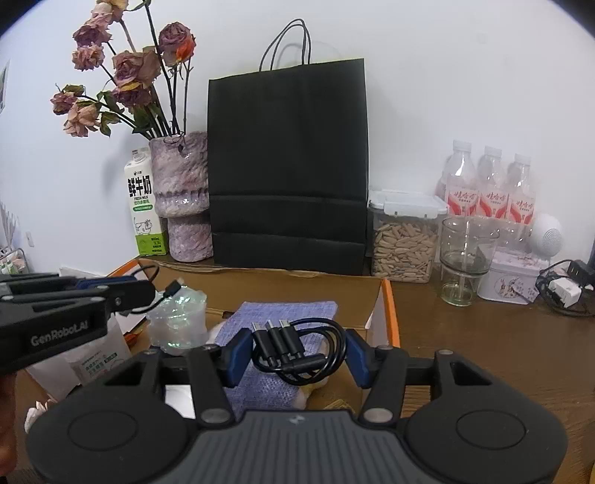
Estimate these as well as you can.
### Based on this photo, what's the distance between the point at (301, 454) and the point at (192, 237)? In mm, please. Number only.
493

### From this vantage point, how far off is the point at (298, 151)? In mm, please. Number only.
366

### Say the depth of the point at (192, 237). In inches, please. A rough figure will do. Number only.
19

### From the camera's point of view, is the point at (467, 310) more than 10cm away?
yes

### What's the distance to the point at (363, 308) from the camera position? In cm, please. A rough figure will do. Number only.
30

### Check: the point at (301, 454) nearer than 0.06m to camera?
yes

